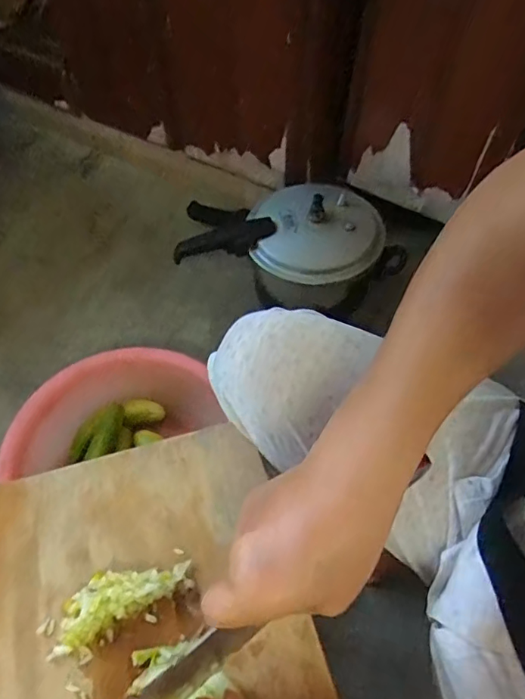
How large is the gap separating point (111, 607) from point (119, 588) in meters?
0.01

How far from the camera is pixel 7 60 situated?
4.149ft

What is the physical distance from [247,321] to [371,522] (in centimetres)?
21.6

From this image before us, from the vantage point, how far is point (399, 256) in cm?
94.4

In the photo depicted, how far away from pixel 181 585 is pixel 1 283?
828mm

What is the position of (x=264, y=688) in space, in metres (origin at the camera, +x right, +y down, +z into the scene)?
(0.001, 0.229, 0.334)

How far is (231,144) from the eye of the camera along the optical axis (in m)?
1.03

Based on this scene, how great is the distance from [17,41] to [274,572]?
1.39 metres

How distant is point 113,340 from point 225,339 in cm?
65.2

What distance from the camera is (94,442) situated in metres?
0.81

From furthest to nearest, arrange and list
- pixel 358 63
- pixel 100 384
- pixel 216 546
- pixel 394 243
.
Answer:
pixel 394 243 → pixel 100 384 → pixel 358 63 → pixel 216 546

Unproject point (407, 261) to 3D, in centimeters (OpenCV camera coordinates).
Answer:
(26.2, -15.8, 94.3)

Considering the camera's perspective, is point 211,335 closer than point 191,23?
No

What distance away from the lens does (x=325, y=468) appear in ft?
0.89

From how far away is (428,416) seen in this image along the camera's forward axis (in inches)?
11.02

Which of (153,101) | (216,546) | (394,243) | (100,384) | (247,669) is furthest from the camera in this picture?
(153,101)

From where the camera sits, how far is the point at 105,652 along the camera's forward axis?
0.35 meters

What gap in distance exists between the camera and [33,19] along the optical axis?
45.65 inches

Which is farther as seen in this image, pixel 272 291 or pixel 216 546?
pixel 272 291

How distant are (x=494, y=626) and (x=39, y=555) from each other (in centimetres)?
33.9

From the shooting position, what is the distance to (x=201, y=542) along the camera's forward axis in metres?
0.39

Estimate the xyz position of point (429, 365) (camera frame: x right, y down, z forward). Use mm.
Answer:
(93, 9, 287)

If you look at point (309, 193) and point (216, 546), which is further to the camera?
point (309, 193)
